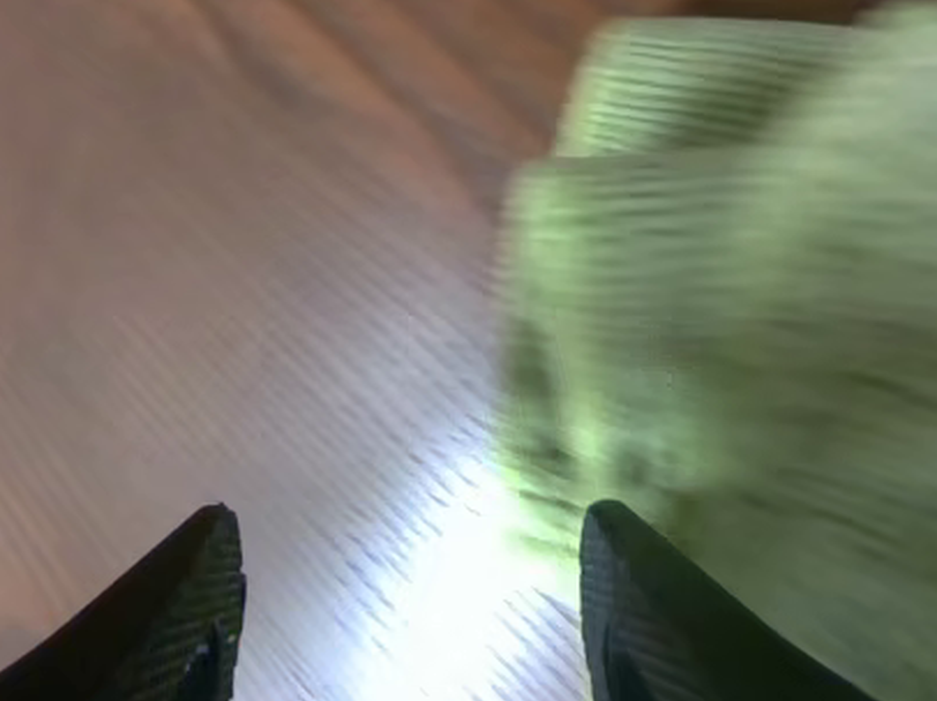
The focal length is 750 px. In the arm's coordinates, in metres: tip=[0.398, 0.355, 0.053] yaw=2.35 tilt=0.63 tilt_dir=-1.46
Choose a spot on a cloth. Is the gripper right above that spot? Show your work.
Cloth: pixel (827, 220)
Where the gripper would land: (548, 453)
Offset right in the picture ≈ 0.046 m
Offset up in the picture ≈ 0.045 m
Picture right, in the arm's axes = (cos(yaw), sin(yaw)) = (cos(2.35), sin(2.35)) = (-0.703, 0.711)
Picture up, in the arm's axes = (-sin(yaw), cos(yaw)) = (-0.711, -0.703)
Move = offset right × picture right + offset up × picture up = 0.046 × (-0.703, 0.711) + 0.045 × (-0.711, -0.703) = (-0.064, 0.001) m
Target = tip + move = (0.398, 0.355) + (-0.064, 0.001) = (0.334, 0.356) m
Distance to move = √((-0.064)² + 0.001²) = 0.064 m
Lined up (within 0.02 m)? 0.064 ≥ 0.02, so no
